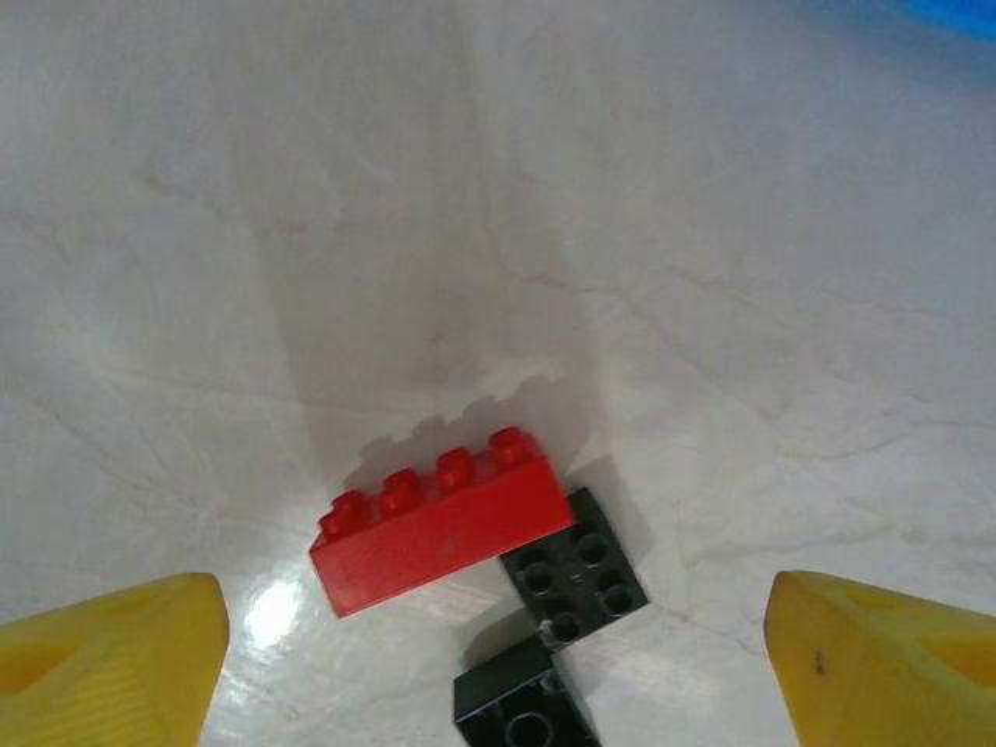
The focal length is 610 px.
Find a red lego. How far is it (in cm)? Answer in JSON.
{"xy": [489, 501], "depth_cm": 15.0}
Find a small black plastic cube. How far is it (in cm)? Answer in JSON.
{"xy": [576, 582], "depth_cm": 16.6}
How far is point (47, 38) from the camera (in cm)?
16.2
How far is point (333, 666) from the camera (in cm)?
18.4
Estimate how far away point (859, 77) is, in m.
0.175
